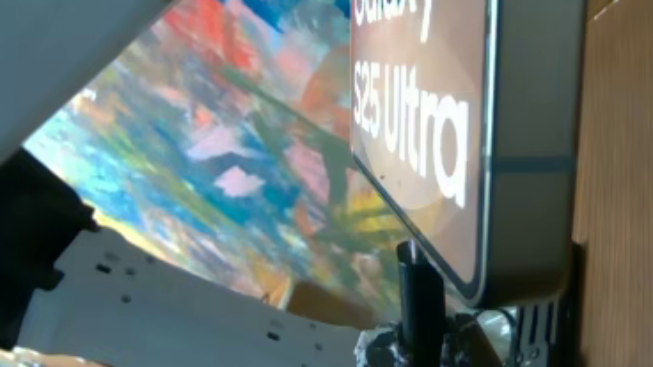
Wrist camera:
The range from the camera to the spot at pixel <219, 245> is 65.8 inches.
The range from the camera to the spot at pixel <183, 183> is 57.9 inches.
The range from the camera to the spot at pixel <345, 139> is 44.0 inches.
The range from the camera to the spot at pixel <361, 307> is 66.2 inches.
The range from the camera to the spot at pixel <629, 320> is 16.1 inches.
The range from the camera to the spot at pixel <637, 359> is 15.1 inches.
